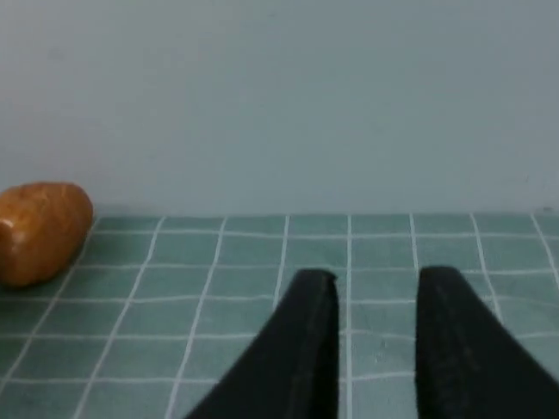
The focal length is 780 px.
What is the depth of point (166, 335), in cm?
46.7
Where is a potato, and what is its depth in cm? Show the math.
Position in the image: (35, 219)
Endpoints: (34, 182), (40, 282)
Size in the image = √((40 - 34)² + (282 - 182)²) = 100 px
Real size ≈ 6.6 cm
Distance = focal length · real size / size in the image = 780 · 6.6 / 100 = 51.5 cm
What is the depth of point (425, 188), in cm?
59.9
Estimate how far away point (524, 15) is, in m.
0.54
